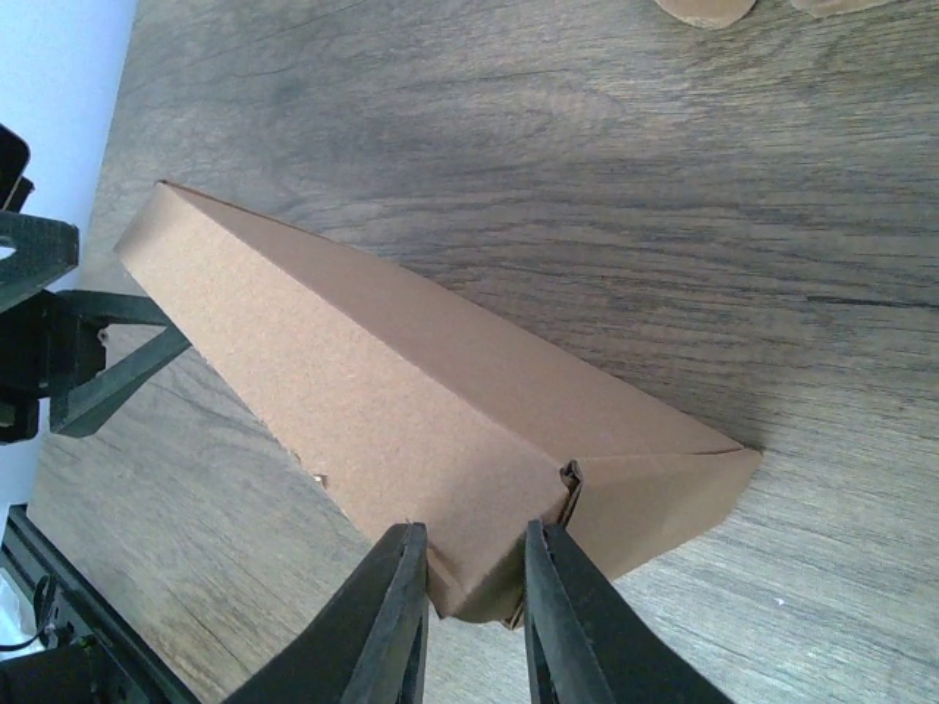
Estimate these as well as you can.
Distance of the paper box near (435, 414) from the gripper fingertips in inches? Digits only.
Answer:
1.1
